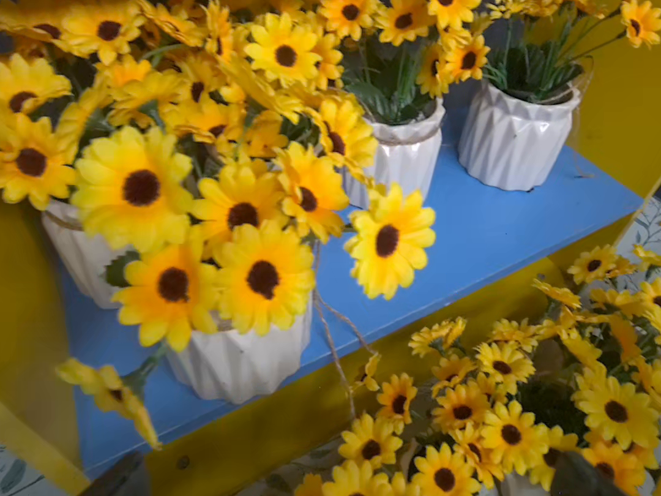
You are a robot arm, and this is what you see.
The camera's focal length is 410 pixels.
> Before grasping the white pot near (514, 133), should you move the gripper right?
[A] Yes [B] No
A
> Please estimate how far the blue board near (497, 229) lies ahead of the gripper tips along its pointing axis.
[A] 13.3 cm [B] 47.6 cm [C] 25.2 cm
C
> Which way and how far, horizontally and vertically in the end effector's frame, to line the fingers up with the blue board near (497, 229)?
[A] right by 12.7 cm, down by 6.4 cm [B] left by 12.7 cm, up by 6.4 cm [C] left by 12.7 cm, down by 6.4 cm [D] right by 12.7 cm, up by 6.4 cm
A
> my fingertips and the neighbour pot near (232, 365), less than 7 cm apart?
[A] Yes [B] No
B
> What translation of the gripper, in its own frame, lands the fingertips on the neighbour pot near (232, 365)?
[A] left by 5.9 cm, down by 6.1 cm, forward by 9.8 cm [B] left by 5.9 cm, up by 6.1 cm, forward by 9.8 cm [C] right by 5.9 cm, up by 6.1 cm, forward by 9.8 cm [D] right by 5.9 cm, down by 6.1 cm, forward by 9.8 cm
A
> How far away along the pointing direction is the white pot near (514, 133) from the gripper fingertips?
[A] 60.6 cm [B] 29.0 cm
B
